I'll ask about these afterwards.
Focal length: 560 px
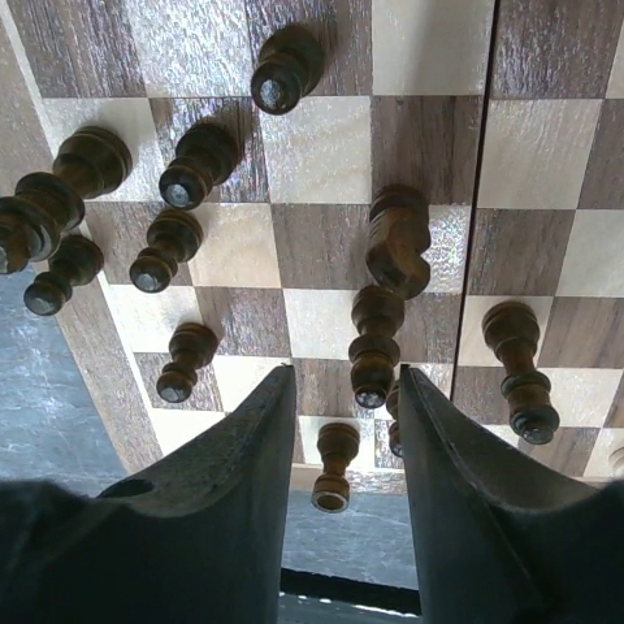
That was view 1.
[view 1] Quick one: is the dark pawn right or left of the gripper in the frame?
left

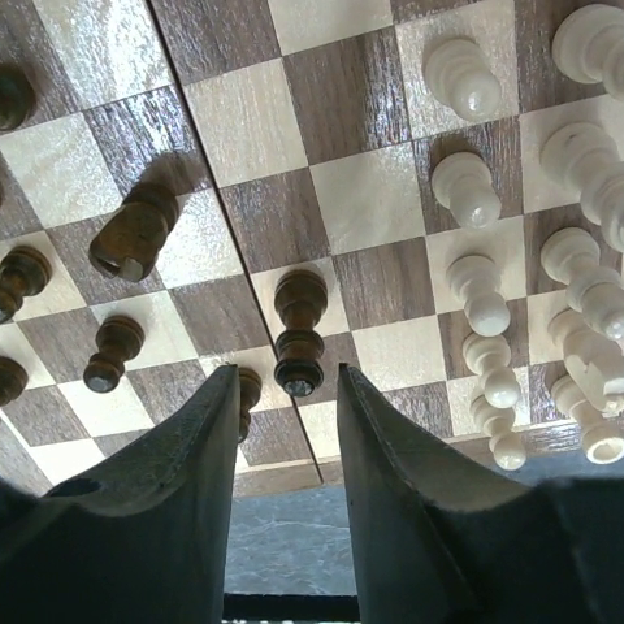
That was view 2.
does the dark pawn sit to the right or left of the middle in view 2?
left

